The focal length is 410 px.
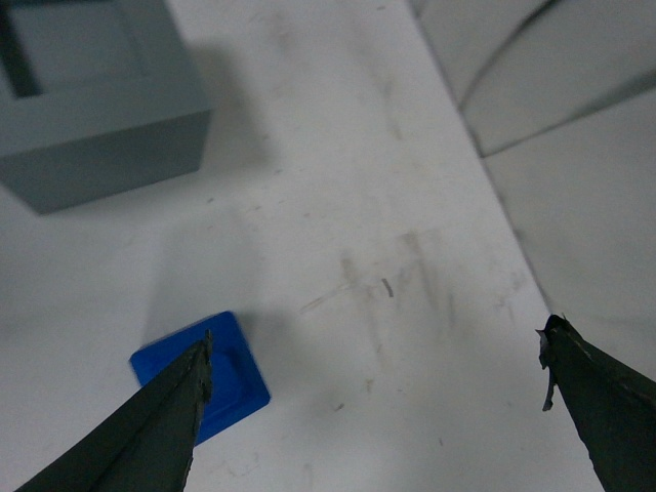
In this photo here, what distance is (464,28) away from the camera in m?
0.289

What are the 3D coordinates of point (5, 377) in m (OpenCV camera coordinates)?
(-0.161, 0.063, 0.202)

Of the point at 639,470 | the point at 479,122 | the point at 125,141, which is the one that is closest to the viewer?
the point at 639,470

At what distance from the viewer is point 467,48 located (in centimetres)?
29.6

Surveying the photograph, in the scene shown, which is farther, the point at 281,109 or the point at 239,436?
the point at 281,109

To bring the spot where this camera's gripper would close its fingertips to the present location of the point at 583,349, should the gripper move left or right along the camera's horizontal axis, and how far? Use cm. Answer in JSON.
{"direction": "right", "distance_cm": 4.7}

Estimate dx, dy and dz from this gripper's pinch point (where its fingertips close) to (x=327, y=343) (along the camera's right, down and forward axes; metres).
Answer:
(-0.008, 0.038, 0.167)

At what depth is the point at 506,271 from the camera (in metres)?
0.333

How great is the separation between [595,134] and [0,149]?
293 mm

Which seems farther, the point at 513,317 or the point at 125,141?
the point at 513,317

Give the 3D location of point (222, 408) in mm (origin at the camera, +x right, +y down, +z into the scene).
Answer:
(-43, 64, 165)

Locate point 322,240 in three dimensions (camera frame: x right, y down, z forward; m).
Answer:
(-0.004, -0.007, 0.279)

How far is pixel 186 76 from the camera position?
18.2 centimetres

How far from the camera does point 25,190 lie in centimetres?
18.3

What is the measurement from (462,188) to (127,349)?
0.267 metres

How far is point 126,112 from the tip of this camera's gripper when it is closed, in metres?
0.141

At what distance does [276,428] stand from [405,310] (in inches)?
4.65

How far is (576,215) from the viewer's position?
0.902ft

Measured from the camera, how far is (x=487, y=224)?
13.15 inches

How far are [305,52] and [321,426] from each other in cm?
26.2

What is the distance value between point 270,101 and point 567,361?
0.815ft

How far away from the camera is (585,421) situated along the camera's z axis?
87mm

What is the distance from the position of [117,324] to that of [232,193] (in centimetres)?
10.2

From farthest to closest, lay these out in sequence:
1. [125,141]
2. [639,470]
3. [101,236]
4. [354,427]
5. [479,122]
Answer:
1. [479,122]
2. [354,427]
3. [101,236]
4. [125,141]
5. [639,470]

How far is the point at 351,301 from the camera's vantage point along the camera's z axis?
0.279 meters

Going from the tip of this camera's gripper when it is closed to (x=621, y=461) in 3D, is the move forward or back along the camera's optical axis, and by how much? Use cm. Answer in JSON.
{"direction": "back", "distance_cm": 2.2}

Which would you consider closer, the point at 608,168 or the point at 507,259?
the point at 608,168
